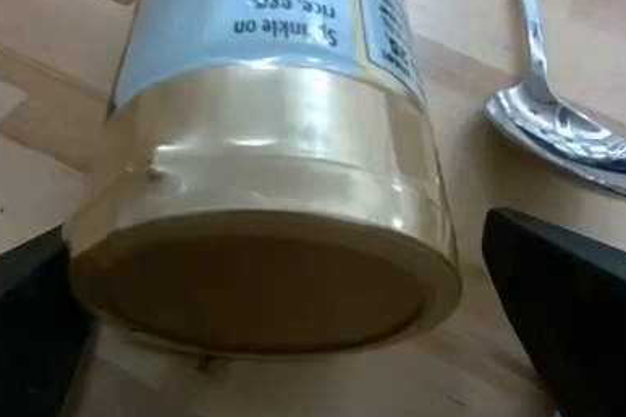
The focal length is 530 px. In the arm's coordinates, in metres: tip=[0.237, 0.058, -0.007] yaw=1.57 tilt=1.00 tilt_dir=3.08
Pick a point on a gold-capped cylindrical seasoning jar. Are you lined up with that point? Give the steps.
Gold-capped cylindrical seasoning jar: at (270, 105)
Where the gripper would land if lowered vertically: (310, 243)
Error right in the picture: about -0.013 m
Error up in the picture: about -0.001 m
Picture right, in the arm's axes = (cos(yaw), sin(yaw)) = (cos(1.57), sin(1.57)) = (0.001, 1.000)
Picture up, in the arm's axes = (-sin(yaw), cos(yaw)) = (-1.000, 0.001)
Move = error right * picture right + error up * picture up = -0.013 * (0.001, 1.000) + (-0.001) * (-1.000, 0.001) = (0.001, -0.013) m
New position = tip + move = (0.237, 0.058) + (0.001, -0.013) = (0.238, 0.045) m
Length of the move = sqrt(0.001^2 + (-0.013)^2) = 0.013 m
Lined up (within 0.02 m)? 0.013 < 0.02, so yes
